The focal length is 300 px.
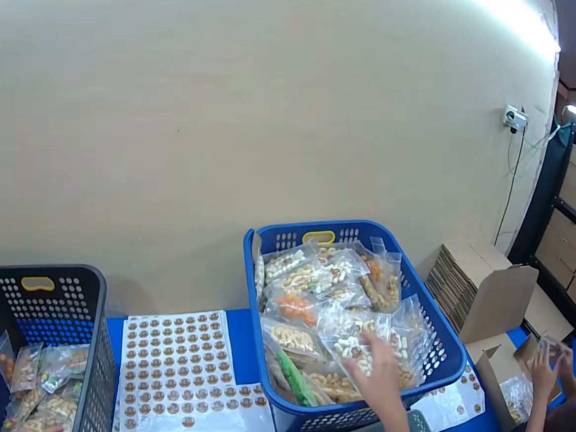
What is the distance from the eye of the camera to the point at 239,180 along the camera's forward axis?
82.1 centimetres

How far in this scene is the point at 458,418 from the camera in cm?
65.7

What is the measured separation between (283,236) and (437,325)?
49.5 cm

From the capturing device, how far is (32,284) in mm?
534

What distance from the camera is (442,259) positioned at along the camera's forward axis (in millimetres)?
1132

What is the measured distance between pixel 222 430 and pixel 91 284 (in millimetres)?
486

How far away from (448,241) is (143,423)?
1.246 m

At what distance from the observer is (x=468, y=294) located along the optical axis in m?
0.969

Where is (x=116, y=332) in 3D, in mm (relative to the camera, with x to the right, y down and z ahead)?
(-544, 375, 805)

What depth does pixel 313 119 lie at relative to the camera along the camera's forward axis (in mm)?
831

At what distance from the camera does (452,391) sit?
75.5 cm

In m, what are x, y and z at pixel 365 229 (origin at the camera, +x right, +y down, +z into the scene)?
(0.244, 0.040, 0.931)

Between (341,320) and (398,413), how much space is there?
0.341 m

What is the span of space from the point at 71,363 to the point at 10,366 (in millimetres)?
205

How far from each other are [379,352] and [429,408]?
523mm

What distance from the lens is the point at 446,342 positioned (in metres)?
0.569

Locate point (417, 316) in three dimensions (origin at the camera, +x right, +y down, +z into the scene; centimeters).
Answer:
(33.4, 23.6, 67.9)

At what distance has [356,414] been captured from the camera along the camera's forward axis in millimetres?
504
